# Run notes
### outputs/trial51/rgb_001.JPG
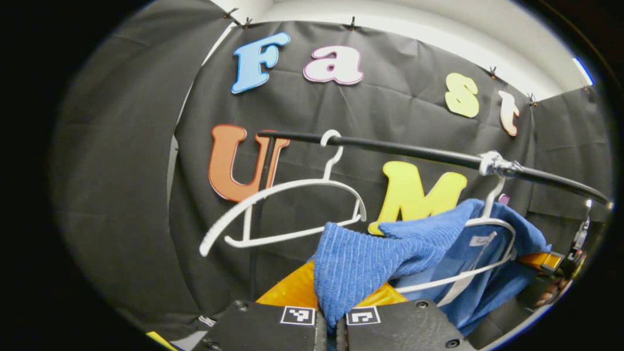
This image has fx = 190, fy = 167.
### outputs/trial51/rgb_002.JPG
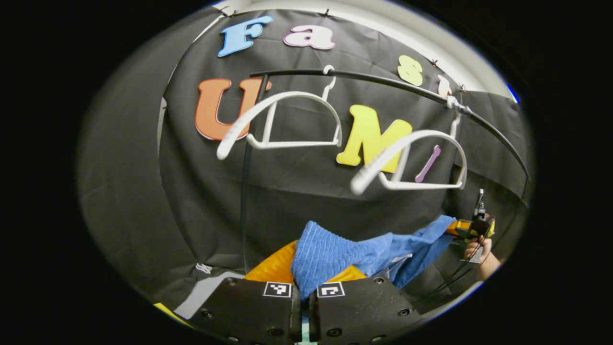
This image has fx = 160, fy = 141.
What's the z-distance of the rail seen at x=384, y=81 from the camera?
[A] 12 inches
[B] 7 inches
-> [B]
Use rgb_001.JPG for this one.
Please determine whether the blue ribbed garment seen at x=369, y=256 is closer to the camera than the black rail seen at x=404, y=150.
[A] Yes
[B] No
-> [A]
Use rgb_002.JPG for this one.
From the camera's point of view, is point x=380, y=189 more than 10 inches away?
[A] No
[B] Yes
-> [B]
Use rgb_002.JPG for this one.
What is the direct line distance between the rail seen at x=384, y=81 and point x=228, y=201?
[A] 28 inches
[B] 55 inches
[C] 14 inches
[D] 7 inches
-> [A]
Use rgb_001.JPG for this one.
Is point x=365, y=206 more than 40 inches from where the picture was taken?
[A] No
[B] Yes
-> [A]
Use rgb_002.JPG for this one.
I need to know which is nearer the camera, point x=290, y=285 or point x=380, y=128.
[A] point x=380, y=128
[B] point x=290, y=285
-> [B]
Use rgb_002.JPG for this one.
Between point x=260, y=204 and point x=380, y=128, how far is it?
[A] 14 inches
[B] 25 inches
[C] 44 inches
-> [B]
